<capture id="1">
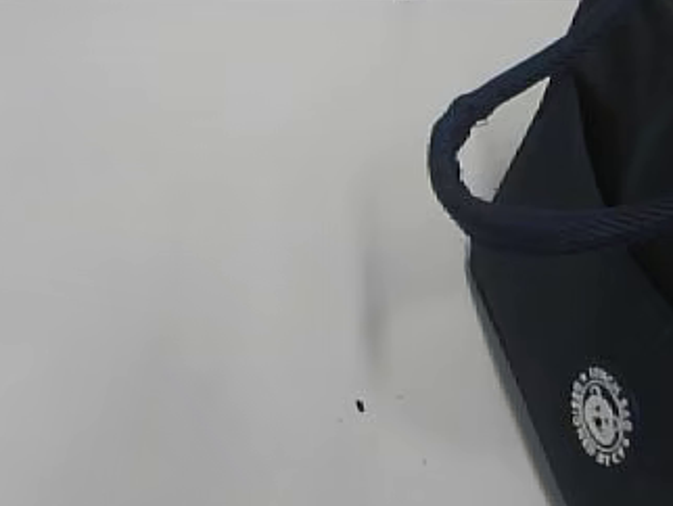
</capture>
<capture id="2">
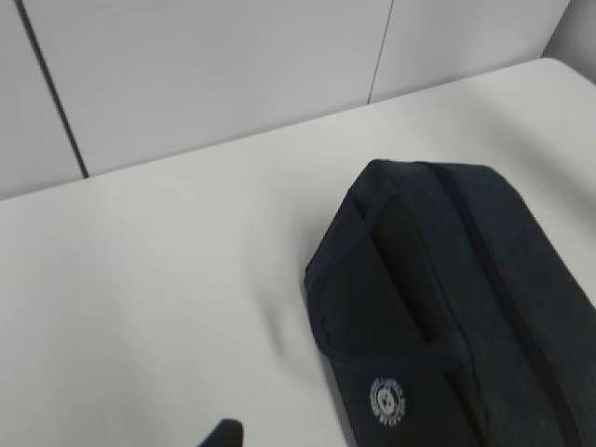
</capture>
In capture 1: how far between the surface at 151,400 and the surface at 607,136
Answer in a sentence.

The distance is about 0.212 m.

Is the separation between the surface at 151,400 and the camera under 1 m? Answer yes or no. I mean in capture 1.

yes

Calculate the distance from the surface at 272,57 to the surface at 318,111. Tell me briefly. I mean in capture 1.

Roughly 0.054 m.

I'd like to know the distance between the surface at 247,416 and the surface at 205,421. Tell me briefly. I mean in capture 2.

Estimated: 0.039 m.

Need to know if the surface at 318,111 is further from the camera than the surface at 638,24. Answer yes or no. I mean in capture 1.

yes

